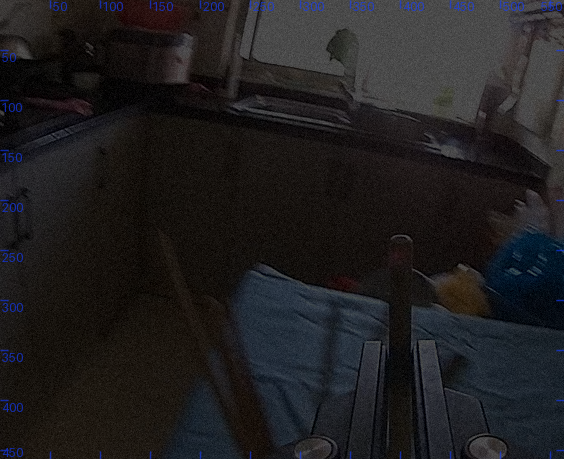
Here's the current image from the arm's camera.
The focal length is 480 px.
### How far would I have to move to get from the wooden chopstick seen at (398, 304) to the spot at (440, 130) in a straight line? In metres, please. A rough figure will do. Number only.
2.03

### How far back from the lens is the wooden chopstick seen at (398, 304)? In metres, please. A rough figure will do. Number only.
0.12

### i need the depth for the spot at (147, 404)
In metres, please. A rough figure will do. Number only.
1.36

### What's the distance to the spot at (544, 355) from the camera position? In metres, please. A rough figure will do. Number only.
0.63

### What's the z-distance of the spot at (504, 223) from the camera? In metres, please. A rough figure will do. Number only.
1.35

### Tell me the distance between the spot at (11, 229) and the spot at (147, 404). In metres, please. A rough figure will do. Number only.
0.68

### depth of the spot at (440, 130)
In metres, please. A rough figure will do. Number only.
1.98

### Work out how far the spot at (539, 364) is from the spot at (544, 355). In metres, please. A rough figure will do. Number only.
0.03

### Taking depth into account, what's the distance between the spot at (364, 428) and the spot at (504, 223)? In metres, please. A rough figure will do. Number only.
1.43

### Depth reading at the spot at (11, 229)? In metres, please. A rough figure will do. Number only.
0.98

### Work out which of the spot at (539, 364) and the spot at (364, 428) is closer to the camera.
spot at (364, 428)

